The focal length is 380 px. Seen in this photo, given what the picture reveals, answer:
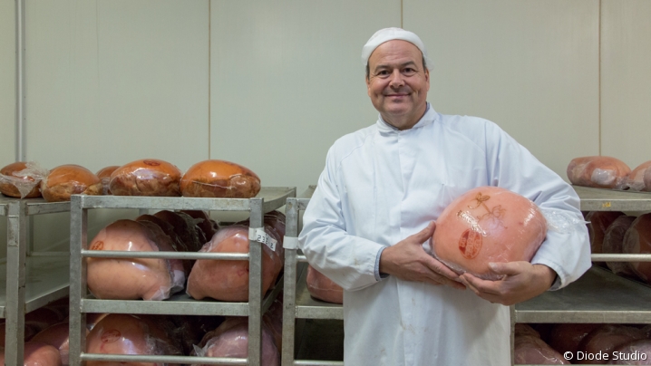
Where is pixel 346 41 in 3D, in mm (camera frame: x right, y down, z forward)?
(117, -776, 2088)

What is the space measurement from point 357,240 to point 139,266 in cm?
79

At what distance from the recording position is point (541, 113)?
207 centimetres

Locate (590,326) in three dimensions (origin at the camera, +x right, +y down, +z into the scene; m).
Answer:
(1.05, 0.57, 1.51)

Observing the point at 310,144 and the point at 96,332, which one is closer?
the point at 96,332

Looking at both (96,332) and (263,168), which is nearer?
(96,332)

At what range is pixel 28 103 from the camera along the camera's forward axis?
2152 mm

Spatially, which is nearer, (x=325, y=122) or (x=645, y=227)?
(x=645, y=227)

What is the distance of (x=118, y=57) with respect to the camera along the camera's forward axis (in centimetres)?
214

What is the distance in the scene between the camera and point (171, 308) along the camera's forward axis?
1297 mm

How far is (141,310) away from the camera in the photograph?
1.29m

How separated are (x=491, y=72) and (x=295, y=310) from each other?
5.35 ft

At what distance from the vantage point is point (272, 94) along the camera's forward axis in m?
2.12

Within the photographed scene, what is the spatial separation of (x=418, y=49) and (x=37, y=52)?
2187mm

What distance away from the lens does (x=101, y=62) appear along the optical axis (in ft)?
7.03

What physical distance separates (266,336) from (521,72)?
1.85 meters

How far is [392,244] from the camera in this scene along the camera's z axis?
1.02 m

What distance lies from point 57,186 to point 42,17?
1.36 metres

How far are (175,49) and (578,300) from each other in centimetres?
223

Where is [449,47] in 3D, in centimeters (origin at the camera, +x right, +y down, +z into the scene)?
(67, -74, 207)

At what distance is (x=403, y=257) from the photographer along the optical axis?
92 centimetres
